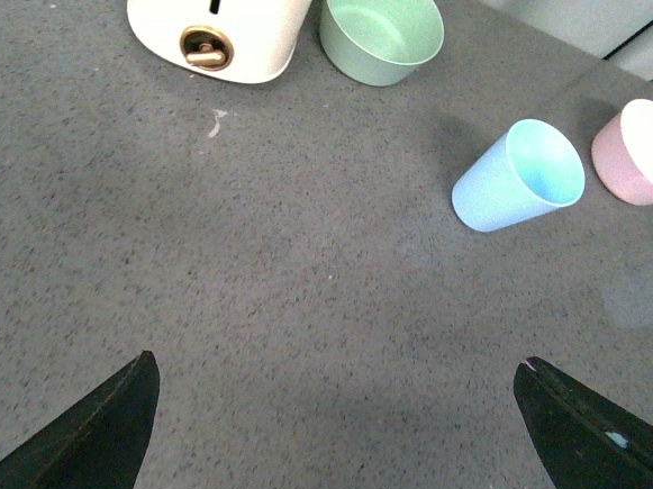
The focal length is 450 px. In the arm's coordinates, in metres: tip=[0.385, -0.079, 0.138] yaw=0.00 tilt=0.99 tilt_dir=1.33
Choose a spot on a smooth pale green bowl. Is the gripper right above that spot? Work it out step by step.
Smooth pale green bowl: pixel (377, 39)
Where the gripper would land: (183, 436)
Offset right in the picture ≈ 0.138 m
Offset up in the picture ≈ 0.374 m
Picture right, in the arm's axes = (cos(yaw), sin(yaw)) = (cos(0.00), sin(0.00)) = (1.000, 0.000)
Picture up, in the arm's axes = (-sin(yaw), cos(yaw)) = (0.000, 1.000)
Move = offset right × picture right + offset up × picture up = 0.138 × (1.000, 0.000) + 0.374 × (0.000, 1.000) = (0.138, 0.374) m
Target = tip + move = (0.385, -0.079) + (0.138, 0.374) = (0.523, 0.295) m
Length of the move = √(0.138² + 0.374²) = 0.399 m
Lined up (within 0.02 m)? 0.399 ≥ 0.02, so no
